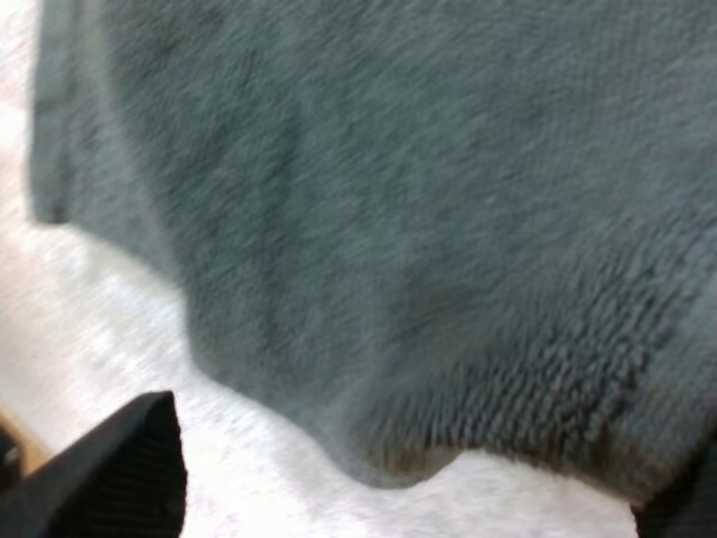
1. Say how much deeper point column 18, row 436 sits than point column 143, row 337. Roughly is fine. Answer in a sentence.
Point column 18, row 436 is farther from the camera than point column 143, row 337 by 117 mm.
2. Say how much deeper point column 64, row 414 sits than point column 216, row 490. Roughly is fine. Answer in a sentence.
Point column 64, row 414 is farther from the camera than point column 216, row 490 by 90 mm.
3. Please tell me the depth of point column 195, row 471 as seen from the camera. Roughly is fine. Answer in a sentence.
In this image, the depth of point column 195, row 471 is roughly 264 mm.
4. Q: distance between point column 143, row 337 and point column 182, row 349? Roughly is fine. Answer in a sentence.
The estimated distance from point column 182, row 349 to point column 143, row 337 is 27 mm.
